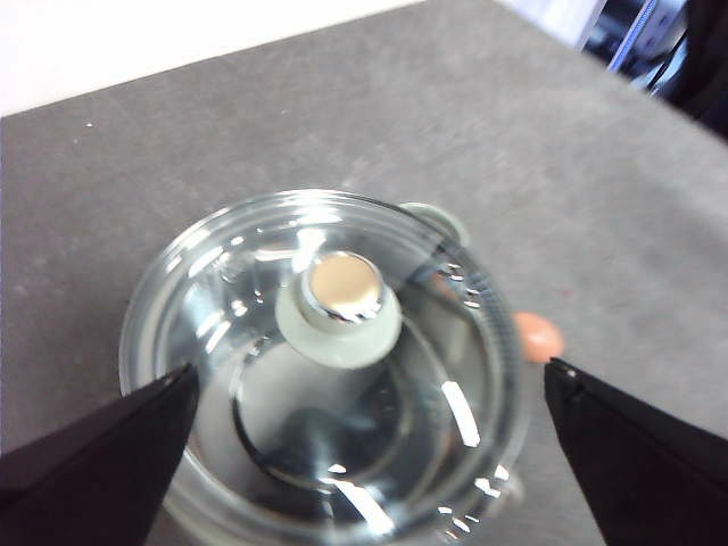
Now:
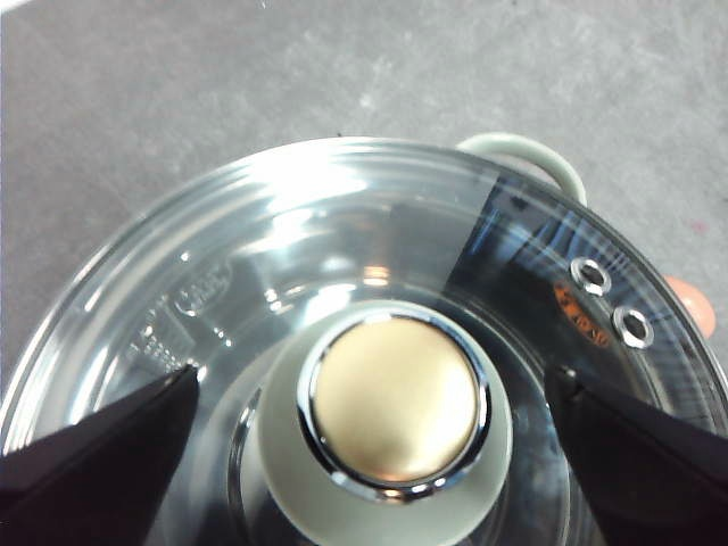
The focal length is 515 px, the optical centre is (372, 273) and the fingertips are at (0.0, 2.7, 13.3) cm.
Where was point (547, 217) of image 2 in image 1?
[434, 243]
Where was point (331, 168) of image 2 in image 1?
[318, 207]
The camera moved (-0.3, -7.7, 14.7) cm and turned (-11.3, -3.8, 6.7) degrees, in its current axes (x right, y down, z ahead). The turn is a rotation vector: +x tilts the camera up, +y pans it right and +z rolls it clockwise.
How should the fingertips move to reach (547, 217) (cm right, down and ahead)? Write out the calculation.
Same point in image 1: (434, 243)
Lens distortion: small
Without the rotation = (434, 243) rotated by (11.3, 3.8, -6.7) degrees = (461, 128)
Disparity in y = 128 - 217 = -89 px
Pixels from centre = 128 - 273 = -145 px
Depth = (focal length × move down - pixels from centre × move ahead) / disparity = (515 × (-7.7) - (-145) × 14.7) / (-89) = (-3965.5 - (-2131.5)) / (-89) = -1834 / (-89) = 20.6 cm
Right of the camera = (x - centre x) × depth / focal length = (547 - 372) × 20.6 / 515 = 7.0 cm
Down from the camera = (y - centre y) × depth / focal length = (217 - 273) × 20.6 / 515 = -2.2 cm
From the fingertips = (right, down, depth) - fingertips = (7.0, -2.2, 20.6) - (0.0, 2.7, 13.3) = (7.0, -4.9, 7.3) cm
Between the fingers? no
